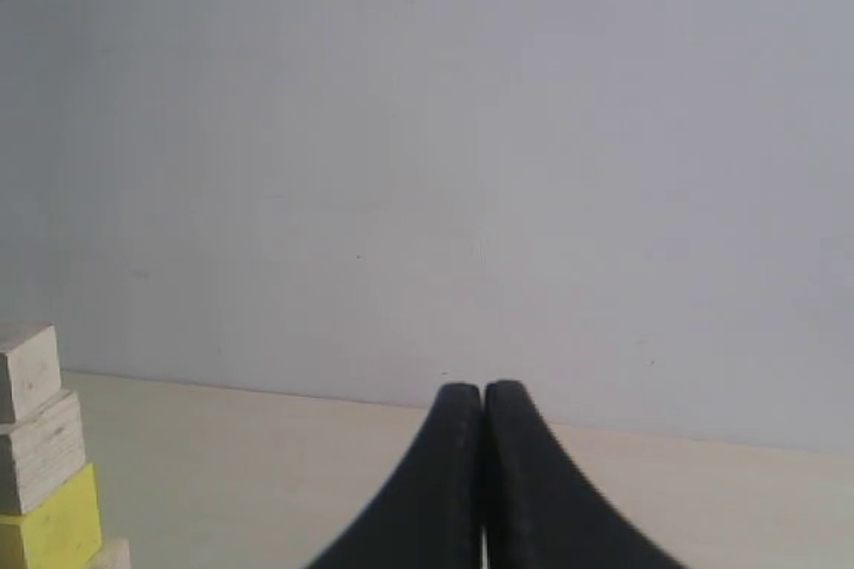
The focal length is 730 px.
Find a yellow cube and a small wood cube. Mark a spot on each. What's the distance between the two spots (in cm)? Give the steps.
Yellow cube: at (48, 544), depth ≈ 40.3 cm
Small wood cube: at (31, 381), depth ≈ 39.3 cm
Difference across the image ≈ 9.2 cm
Depth difference = 40.3 − 39.3 = 1.0 cm
Distance = √(difference across the image² + depth difference²) = √(9.2² + 1.0²) = 9.3 cm
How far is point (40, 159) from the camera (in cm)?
77.8
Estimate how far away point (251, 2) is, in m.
0.699
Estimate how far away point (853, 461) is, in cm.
72.4
